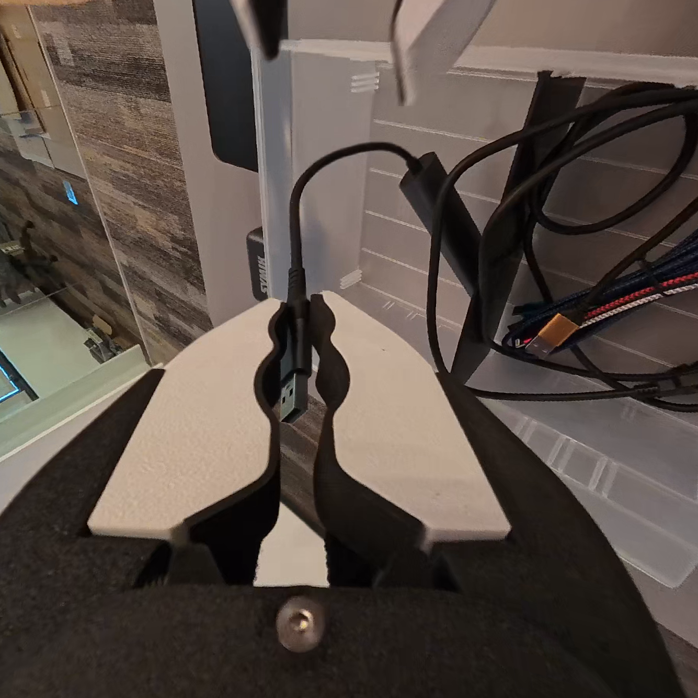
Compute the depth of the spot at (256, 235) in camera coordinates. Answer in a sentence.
I'd say 14.3 inches.
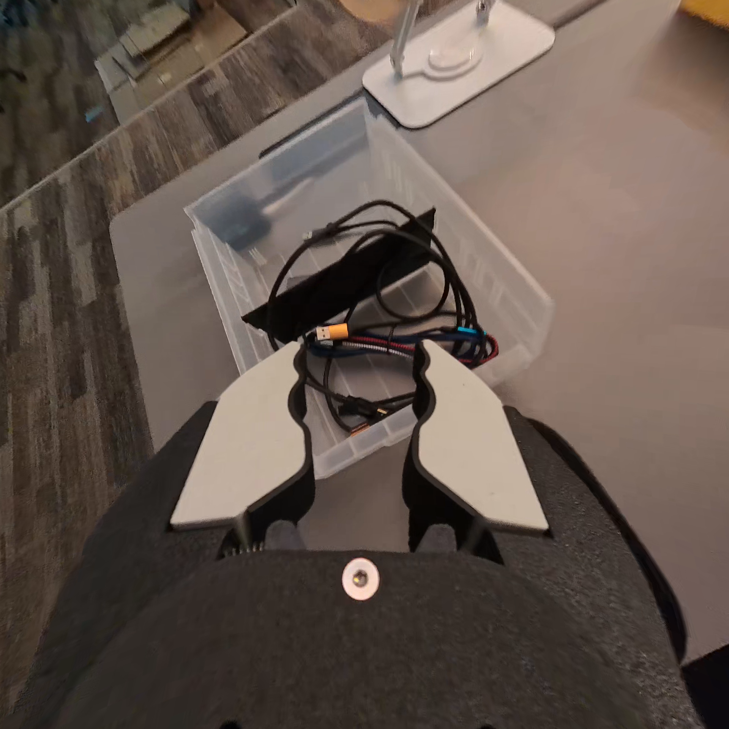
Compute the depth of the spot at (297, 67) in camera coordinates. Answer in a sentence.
I'd say 69.6 inches.
